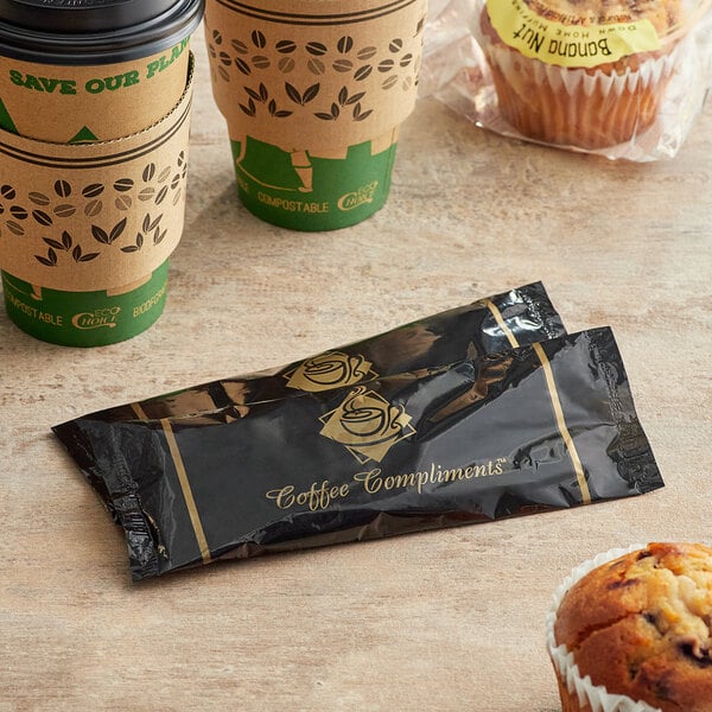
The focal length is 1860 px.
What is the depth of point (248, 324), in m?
0.650
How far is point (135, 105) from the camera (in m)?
0.573
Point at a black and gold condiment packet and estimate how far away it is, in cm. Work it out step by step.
Position in the image: (372, 457)
Edges: (101, 495), (637, 419)
Apparent size = sqrt((637 - 101)^2 + (495 - 419)^2) = 541 px
Actual size: about 17.0 cm
Depth = focal length * actual size / apparent size = 1860 * 17.0 / 541 = 58.4 cm
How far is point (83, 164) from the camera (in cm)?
57.7
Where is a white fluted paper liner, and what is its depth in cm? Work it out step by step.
Position in the image: (586, 77)
Edges: (489, 56), (669, 75)
Apparent size = sqrt((669 - 489)^2 + (75 - 56)^2) = 181 px
Actual size: about 7.0 cm
Depth = focal length * actual size / apparent size = 1860 * 7.0 / 181 = 71.9 cm
